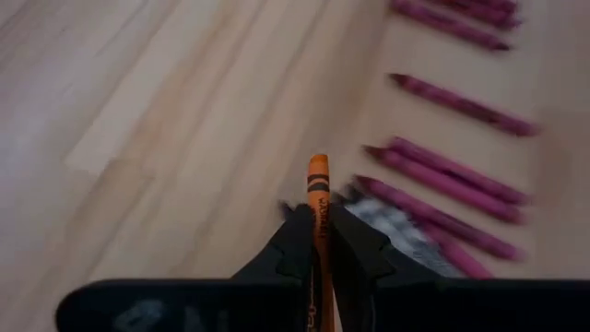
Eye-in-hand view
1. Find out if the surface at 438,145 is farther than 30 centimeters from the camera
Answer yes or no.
No.
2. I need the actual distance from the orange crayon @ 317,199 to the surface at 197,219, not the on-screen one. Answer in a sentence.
From the orange crayon @ 317,199 to the surface at 197,219 it is 8 centimeters.
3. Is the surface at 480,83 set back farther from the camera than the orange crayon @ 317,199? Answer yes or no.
Yes.
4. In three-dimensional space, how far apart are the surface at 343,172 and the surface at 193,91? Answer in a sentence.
Measured in 3D, the distance from the surface at 343,172 to the surface at 193,91 is 10 centimeters.
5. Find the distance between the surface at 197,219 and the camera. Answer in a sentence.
The surface at 197,219 sits 15 centimeters from the camera.
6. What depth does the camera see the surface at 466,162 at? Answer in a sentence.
By my estimate, the surface at 466,162 is 17 centimeters from the camera.
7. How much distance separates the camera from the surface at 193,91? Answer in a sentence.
From where the picture was taken, the surface at 193,91 is about 18 centimeters away.
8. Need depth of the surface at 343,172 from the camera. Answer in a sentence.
The surface at 343,172 lies at roughly 17 centimeters from the camera.
